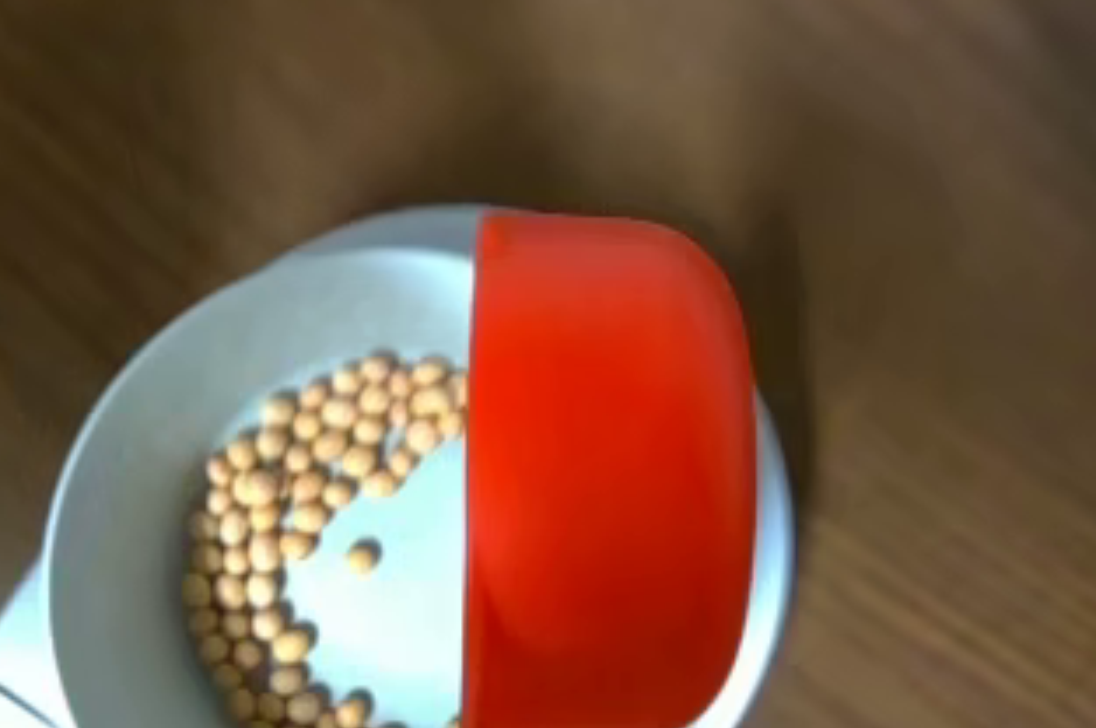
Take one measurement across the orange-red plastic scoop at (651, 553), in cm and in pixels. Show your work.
True span ~ 2.6 cm
Edge pixels: (468, 550), (752, 556)
Apparent span = sqrt((752 - 468)**2 + (556 - 550)**2) = 284 px
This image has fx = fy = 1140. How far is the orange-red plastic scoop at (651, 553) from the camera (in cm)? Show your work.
Distance = focal length * true span / apparent span = 1140 * 2.6 / 284 = 10.4 cm
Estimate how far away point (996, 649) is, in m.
0.282
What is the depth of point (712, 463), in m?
0.099
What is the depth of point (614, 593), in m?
0.097
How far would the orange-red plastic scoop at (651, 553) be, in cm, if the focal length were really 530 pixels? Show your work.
Distance = focal length * true span / apparent span = 530 * 2.6 / 284 = 4.9 cm
